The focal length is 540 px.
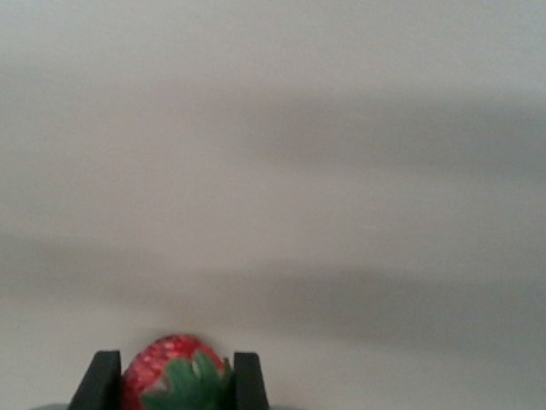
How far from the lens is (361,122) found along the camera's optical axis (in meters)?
0.233

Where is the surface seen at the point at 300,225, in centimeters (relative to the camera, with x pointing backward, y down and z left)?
(-24.9, 0.9, -1.2)

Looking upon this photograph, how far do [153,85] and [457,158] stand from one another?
134mm

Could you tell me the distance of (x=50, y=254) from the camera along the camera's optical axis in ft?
0.835

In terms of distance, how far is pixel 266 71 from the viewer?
0.226 metres

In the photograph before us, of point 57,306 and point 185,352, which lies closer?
point 185,352

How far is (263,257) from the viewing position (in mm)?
254

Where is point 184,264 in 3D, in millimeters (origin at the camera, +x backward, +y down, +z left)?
(-256, 28, 43)

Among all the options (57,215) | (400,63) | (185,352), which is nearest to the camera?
(185,352)

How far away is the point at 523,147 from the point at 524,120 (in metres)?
0.011

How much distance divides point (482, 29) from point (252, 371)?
16.2cm

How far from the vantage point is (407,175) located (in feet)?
0.791

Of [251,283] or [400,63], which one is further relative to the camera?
[251,283]

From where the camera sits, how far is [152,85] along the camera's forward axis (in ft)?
0.746

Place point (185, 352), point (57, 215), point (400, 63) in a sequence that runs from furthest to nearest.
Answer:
1. point (57, 215)
2. point (400, 63)
3. point (185, 352)

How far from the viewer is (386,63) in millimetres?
225

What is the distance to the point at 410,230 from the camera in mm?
250

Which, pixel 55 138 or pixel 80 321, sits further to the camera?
pixel 80 321

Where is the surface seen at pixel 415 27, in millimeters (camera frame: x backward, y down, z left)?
(-220, -71, -57)

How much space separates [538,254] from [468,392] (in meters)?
0.077

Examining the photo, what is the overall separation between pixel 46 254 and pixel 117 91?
89 mm

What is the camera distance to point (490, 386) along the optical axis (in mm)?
277

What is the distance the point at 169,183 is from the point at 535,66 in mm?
160
